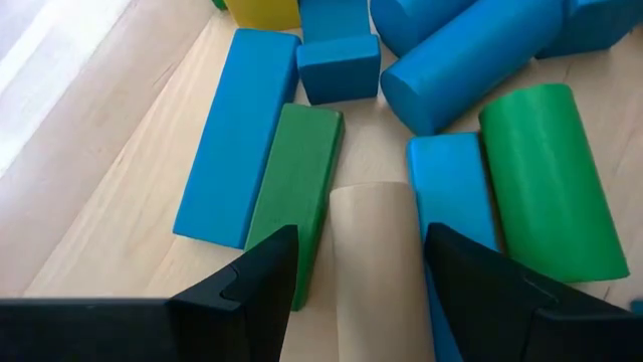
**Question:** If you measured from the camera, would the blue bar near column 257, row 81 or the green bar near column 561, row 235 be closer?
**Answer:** the green bar

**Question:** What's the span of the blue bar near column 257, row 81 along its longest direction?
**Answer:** 7.9 cm

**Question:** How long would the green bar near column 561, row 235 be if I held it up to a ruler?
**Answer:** 5.6 cm

